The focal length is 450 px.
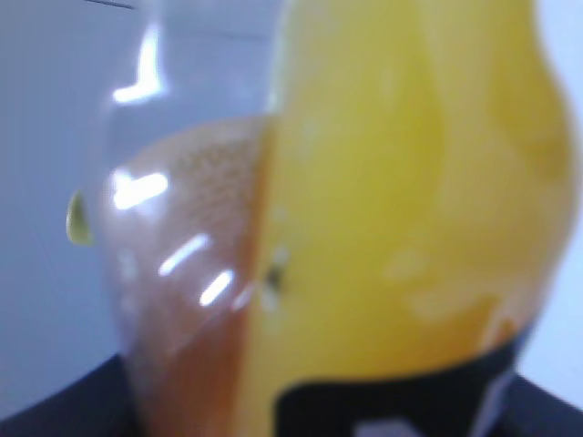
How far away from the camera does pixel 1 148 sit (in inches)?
9.29

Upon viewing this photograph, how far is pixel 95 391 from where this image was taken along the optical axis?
0.073 m

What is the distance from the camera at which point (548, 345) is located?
21.6cm

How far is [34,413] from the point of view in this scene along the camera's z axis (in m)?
0.066

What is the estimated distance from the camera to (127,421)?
66 millimetres

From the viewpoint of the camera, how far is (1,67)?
0.793 ft

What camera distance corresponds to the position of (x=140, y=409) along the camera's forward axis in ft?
0.231
